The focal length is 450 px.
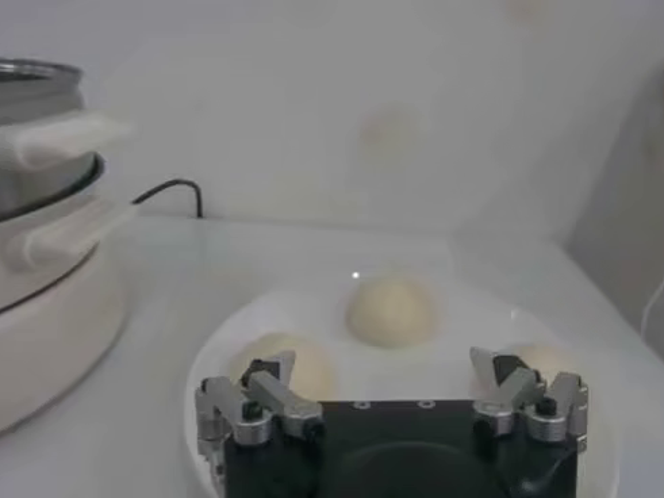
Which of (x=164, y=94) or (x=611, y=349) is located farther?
(x=164, y=94)

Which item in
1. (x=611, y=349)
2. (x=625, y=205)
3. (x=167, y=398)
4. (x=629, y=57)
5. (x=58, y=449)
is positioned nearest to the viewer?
(x=58, y=449)

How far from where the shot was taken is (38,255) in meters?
0.30

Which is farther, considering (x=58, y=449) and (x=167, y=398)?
(x=167, y=398)

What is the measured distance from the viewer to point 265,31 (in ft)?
1.78

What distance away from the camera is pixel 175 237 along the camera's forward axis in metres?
0.66

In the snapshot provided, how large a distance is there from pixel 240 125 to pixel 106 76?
0.575 ft

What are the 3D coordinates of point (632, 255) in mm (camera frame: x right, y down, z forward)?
(445, 9, 625)

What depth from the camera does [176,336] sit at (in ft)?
1.48

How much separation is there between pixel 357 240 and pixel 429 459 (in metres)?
0.52

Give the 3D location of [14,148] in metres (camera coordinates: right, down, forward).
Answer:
(-0.183, -0.058, 0.269)

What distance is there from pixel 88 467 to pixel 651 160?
709 mm

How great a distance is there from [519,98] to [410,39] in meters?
0.16

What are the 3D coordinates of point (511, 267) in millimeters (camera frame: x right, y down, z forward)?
(260, 26, 624)

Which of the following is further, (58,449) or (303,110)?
(303,110)

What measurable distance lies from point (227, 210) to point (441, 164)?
299 millimetres

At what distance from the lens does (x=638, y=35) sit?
1.718 feet

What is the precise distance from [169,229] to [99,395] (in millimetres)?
339

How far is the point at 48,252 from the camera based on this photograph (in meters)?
0.30

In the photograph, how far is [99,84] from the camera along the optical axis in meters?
0.58

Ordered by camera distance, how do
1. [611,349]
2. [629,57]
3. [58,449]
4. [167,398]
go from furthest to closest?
[629,57], [611,349], [167,398], [58,449]

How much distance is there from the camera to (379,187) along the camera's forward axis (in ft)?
1.99

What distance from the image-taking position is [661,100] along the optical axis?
546 mm
